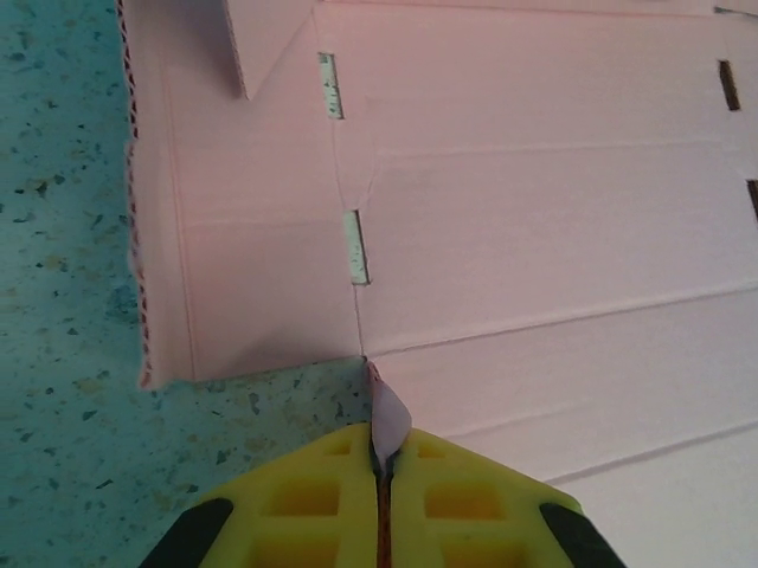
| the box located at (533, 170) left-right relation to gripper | Right. |
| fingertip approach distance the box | 74 millimeters. |
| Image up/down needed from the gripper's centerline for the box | Up. |
